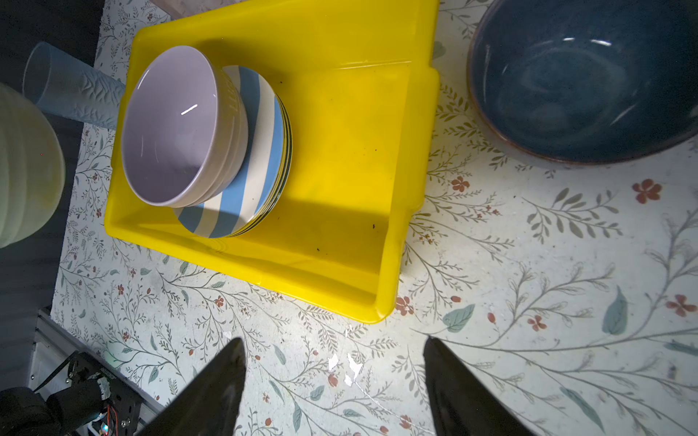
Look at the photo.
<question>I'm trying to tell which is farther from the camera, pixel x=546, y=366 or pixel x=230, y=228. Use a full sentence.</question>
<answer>Ranking pixel x=546, y=366 and pixel x=230, y=228 by depth, the farther comes out as pixel x=230, y=228.</answer>
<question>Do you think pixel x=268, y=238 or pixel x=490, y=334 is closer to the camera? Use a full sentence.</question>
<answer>Between pixel x=268, y=238 and pixel x=490, y=334, the one more in the foreground is pixel x=490, y=334.</answer>
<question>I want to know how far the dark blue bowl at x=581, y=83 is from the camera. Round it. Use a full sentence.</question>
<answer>Seen from the camera, the dark blue bowl at x=581, y=83 lies at a depth of 8 in.</answer>
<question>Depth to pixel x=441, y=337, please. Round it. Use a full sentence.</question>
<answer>Pixel x=441, y=337 lies at roughly 9 in from the camera.</answer>
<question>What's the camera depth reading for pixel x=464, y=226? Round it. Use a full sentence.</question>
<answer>In camera coordinates, pixel x=464, y=226 has a depth of 9 in.</answer>
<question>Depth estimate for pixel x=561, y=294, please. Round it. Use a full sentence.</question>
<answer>Pixel x=561, y=294 sits 8 in from the camera.</answer>
